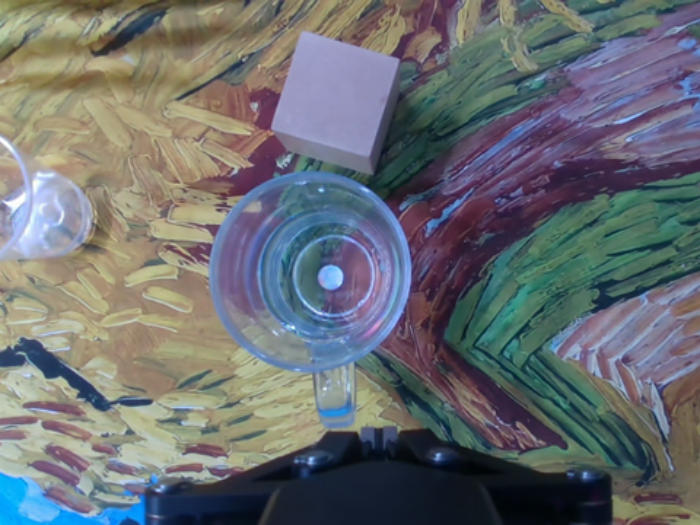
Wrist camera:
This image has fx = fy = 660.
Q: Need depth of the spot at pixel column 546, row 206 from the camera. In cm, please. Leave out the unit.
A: 41.7
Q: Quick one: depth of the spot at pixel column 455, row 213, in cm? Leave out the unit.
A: 42.1
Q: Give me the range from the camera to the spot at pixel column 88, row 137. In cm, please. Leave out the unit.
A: 44.2
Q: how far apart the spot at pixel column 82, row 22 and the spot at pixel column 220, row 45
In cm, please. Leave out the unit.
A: 9.1
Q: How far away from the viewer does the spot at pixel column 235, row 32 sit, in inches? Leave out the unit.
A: 17.1
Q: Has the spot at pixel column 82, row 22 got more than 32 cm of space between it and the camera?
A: yes
